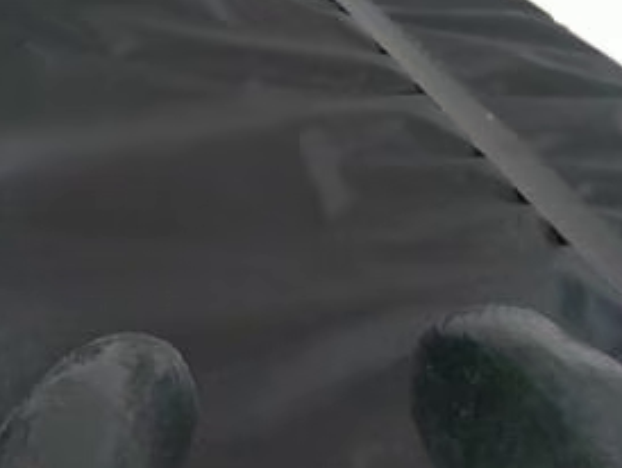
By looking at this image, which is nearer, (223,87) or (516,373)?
(516,373)

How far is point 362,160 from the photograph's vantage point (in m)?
0.280

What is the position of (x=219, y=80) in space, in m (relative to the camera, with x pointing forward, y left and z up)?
(0.315, 0.032, 0.053)

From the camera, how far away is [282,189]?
259 millimetres

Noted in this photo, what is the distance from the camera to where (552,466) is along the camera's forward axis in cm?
7.3

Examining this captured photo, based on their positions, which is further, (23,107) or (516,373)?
(23,107)

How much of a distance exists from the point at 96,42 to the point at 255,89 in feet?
0.201

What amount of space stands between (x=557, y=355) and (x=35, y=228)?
0.169 meters

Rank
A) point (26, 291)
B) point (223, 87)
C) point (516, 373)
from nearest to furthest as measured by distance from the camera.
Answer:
1. point (516, 373)
2. point (26, 291)
3. point (223, 87)

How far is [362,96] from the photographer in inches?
12.79

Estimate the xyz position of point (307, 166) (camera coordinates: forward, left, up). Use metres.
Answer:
(0.273, 0.002, 0.020)

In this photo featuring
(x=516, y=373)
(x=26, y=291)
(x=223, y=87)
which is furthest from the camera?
(x=223, y=87)

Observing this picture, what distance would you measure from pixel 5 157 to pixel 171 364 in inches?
6.79

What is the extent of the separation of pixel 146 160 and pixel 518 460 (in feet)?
0.645

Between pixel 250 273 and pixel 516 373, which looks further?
pixel 250 273

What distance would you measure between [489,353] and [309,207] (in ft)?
0.546

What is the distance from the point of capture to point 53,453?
68mm

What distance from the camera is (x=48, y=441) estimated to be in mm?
69

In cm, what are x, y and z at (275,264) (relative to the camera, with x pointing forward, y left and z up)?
(22.9, 0.9, -0.8)

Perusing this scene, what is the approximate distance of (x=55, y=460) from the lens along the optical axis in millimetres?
67

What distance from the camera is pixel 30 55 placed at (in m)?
0.301

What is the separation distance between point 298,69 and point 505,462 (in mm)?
267

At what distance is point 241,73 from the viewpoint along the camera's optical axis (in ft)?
1.058
